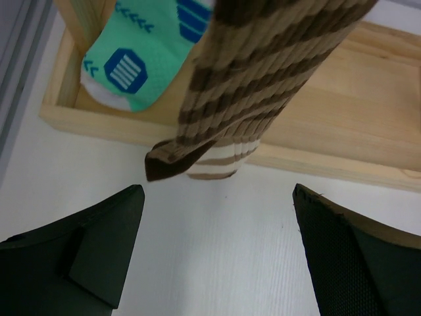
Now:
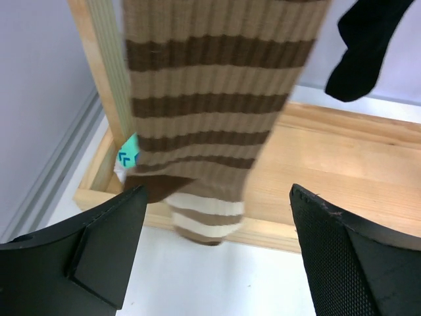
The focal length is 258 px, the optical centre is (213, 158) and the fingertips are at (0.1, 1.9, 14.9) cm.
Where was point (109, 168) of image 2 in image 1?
[75, 78]
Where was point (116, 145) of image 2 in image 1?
[79, 52]
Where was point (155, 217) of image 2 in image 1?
[141, 137]
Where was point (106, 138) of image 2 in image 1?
[66, 42]
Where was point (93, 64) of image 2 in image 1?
out of view
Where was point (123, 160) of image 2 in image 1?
[90, 70]
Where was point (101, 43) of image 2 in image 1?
out of view
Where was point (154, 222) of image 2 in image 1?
[138, 141]
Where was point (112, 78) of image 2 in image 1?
out of view
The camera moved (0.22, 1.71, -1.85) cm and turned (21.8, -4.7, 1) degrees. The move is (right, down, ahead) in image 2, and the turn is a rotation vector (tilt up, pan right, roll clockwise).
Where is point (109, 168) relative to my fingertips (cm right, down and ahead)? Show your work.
Same point in image 1: (75, 78)
Lens distortion: small, but there's too little parallax to triangulate reliably
Depth ~ 35.5 cm
Right of the camera ~ -14.5 cm
Down from the camera ~ 1.3 cm
From the fingertips = (right, down, depth) - fingertips = (-14.5, 1.3, 35.5) - (0.1, 1.9, 14.9) = (-14.6, -0.6, 20.6) cm
Would closing now pinch that exact spot? no
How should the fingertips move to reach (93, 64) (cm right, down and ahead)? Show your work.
Same point in image 1: out of view, so can't triangulate
Depth ~ 25.2 cm
Right of the camera ~ -11.9 cm
Down from the camera ~ -9.3 cm
From the fingertips = (right, down, depth) - fingertips = (-11.9, -9.3, 25.2) - (0.1, 1.9, 14.9) = (-12.0, -11.2, 10.3) cm
Would closing now pinch that exact spot? no
